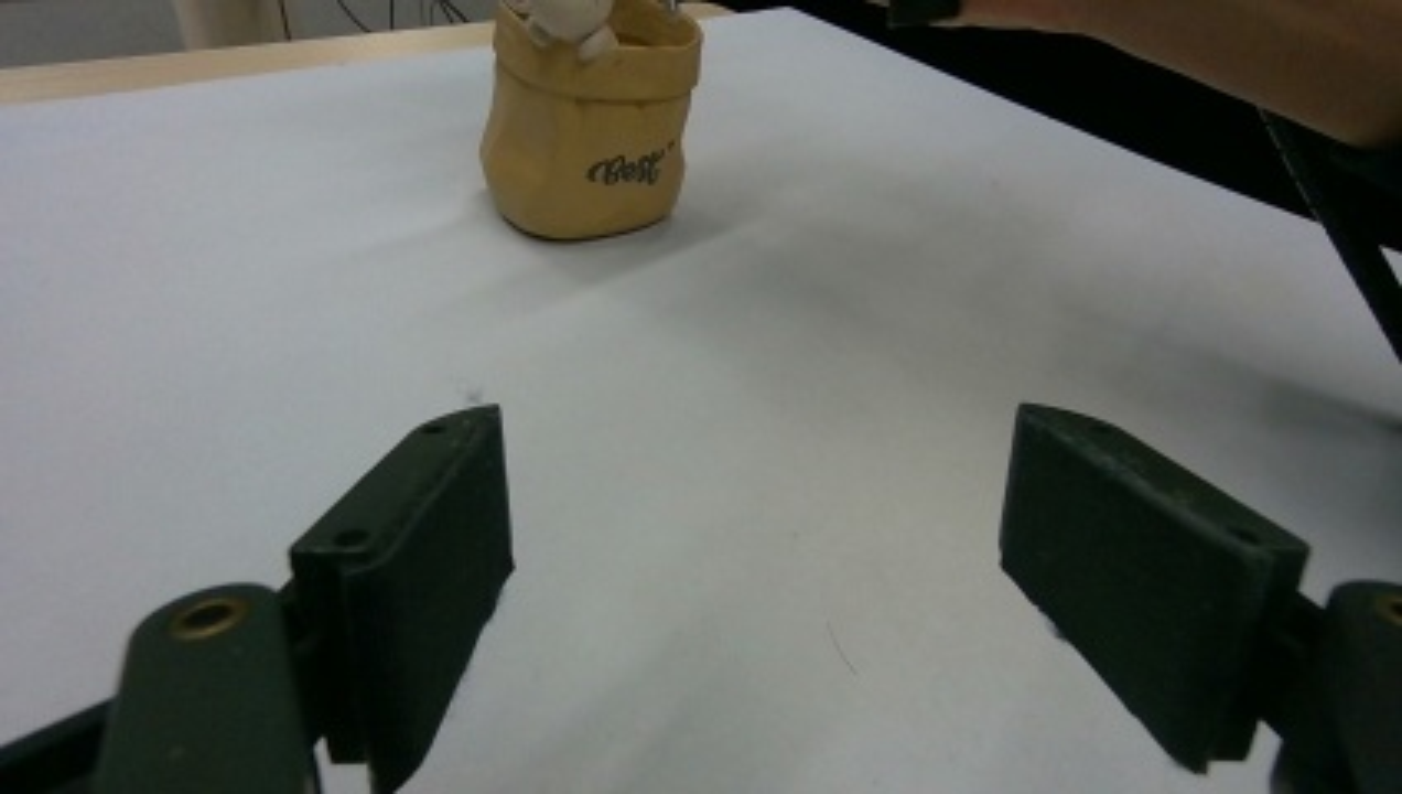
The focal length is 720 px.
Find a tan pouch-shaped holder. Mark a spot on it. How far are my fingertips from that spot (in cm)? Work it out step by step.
Where the fingertips would meet: pixel (761, 445), depth ~ 11.4 cm
Tan pouch-shaped holder: pixel (590, 133), depth ~ 26.2 cm
Forward = object depth - fingertip depth = 26.2 - 11.4 = 14.8 cm
Right of the fingertips ~ -5.0 cm
Down from the fingertips ~ -10.4 cm
Distance = sqrt(forward**2 + right**2 + down**2) = sqrt(14.8**2 + (-5.0)**2 + (-10.4)**2) = 18.8 cm
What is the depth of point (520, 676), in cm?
16.0
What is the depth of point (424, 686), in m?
0.071
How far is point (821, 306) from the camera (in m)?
0.292
